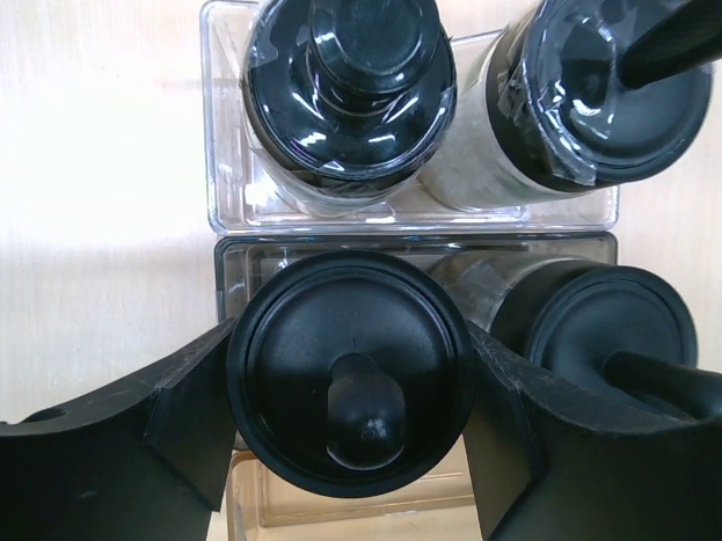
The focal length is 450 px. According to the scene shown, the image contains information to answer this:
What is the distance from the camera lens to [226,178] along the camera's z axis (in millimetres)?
222

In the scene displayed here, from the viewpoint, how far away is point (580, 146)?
0.13 meters

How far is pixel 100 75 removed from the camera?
0.21 metres

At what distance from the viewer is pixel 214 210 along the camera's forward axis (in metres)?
0.22

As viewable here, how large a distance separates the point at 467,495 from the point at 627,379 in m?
0.16

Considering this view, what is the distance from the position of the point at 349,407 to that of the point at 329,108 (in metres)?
0.07

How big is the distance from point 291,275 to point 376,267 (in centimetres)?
2.1

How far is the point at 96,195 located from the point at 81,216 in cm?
1.2

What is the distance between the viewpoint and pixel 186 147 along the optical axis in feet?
0.72

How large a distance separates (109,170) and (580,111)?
0.658 ft

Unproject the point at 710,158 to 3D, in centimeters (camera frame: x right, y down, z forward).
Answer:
(20.4, -6.5, 25.9)

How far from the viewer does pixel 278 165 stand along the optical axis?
0.404 ft

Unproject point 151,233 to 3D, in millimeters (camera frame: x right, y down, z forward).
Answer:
(-101, -18, 220)

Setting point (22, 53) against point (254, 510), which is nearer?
point (22, 53)

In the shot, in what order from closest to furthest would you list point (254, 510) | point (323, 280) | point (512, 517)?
point (512, 517)
point (323, 280)
point (254, 510)

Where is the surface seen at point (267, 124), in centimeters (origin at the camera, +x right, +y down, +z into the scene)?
(-2.4, -3.7, 11.5)

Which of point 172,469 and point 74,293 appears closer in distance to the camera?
point 172,469

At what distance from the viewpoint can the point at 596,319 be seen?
0.13 metres

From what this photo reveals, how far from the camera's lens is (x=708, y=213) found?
26.2cm

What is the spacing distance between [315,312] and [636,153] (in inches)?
3.99

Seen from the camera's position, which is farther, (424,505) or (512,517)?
(424,505)

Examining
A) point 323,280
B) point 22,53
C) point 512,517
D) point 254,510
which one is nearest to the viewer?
point 512,517

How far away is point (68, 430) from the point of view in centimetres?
6.4
